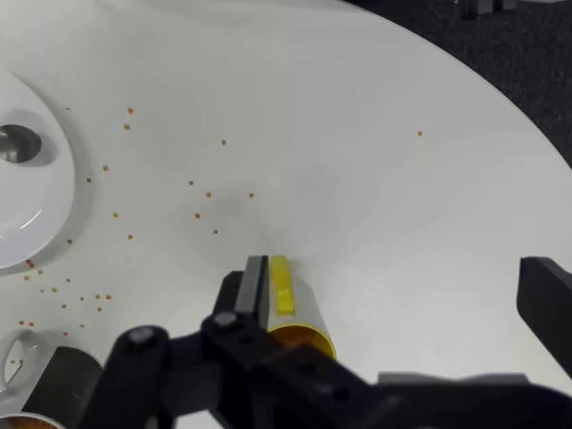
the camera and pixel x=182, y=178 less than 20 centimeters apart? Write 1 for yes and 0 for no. 0
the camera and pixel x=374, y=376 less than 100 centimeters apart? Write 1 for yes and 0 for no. 1
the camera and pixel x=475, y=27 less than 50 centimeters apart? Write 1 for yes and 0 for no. 0
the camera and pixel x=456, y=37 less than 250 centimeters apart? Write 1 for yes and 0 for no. 1
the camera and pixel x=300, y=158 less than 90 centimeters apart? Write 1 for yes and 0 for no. 1
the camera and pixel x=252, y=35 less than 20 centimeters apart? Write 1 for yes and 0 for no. 0
